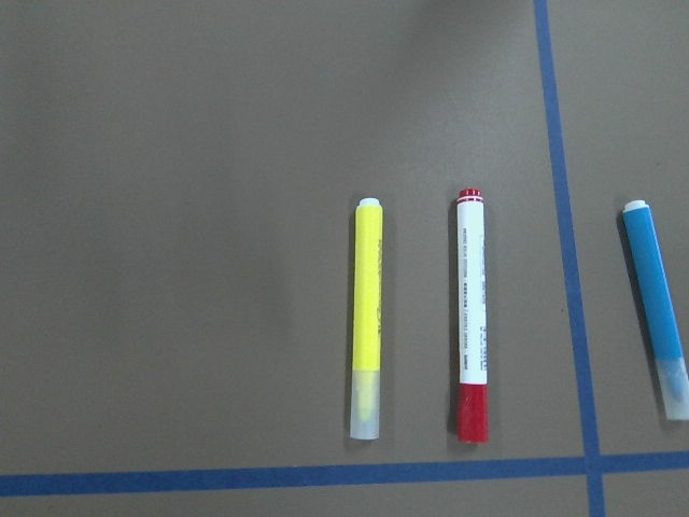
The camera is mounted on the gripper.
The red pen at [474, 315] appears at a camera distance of 11.2 in.
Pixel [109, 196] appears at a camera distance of 11.2 in.
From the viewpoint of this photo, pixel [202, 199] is 11.4 in away.
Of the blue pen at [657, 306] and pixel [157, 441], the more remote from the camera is the blue pen at [657, 306].
